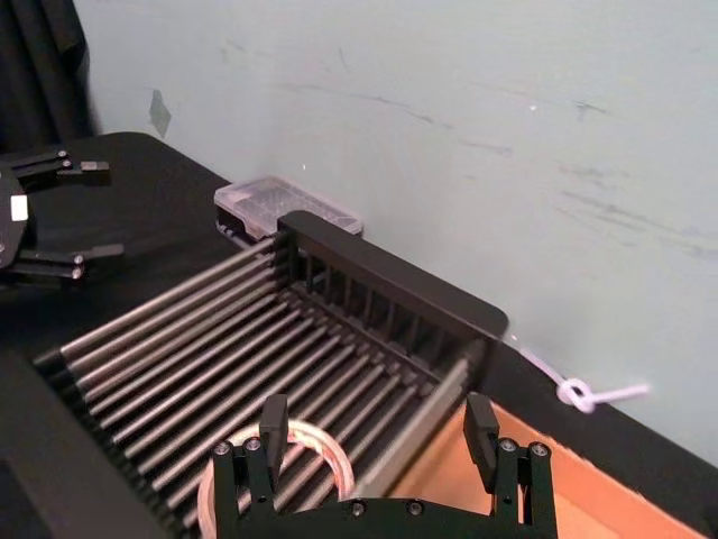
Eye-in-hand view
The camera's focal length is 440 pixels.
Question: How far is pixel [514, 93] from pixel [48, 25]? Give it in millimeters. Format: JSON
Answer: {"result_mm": 838}

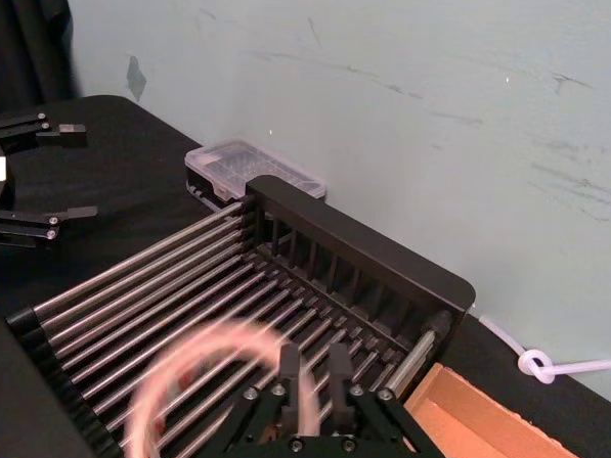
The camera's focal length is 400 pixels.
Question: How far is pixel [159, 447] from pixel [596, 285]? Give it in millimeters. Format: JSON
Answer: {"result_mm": 320}

